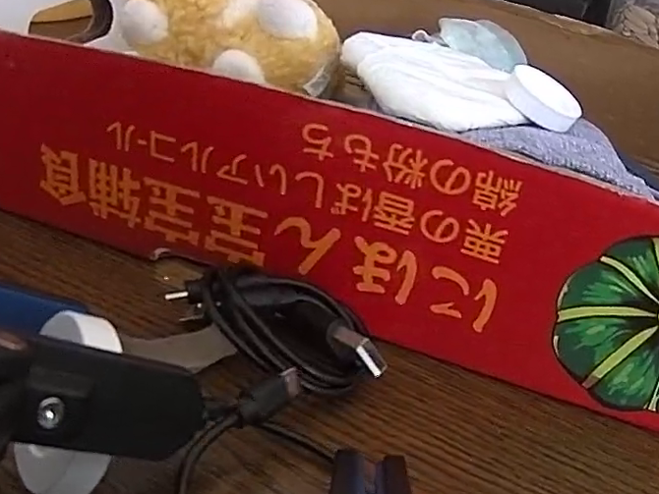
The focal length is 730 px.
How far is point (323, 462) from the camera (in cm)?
17.9
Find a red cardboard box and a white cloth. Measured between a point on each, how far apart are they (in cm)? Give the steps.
Red cardboard box: at (574, 290), depth ~ 18.9 cm
White cloth: at (449, 90), depth ~ 24.1 cm
Gap across the image ~ 7.4 cm
Depth gap = 24.1 - 18.9 = 5.2 cm
Straight-line distance = sqrt(gap across the image**2 + depth gap**2) = sqrt(7.4**2 + 5.2**2) = 9.0 cm
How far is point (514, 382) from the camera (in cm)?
21.3
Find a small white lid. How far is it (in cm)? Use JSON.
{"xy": [531, 90], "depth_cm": 25.0}
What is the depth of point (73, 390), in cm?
10.8
